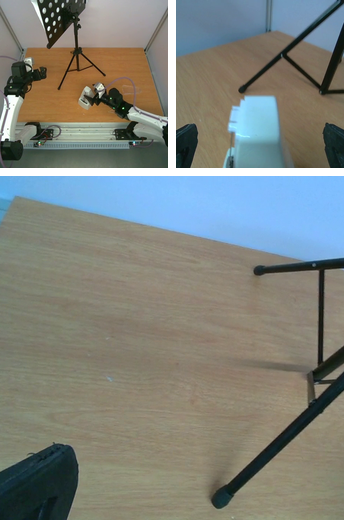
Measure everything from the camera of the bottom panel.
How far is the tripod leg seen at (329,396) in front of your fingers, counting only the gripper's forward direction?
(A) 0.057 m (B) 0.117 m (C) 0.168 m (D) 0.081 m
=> (C) 0.168 m
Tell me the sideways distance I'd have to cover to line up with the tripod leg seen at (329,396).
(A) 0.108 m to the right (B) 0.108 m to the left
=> (A) 0.108 m to the right
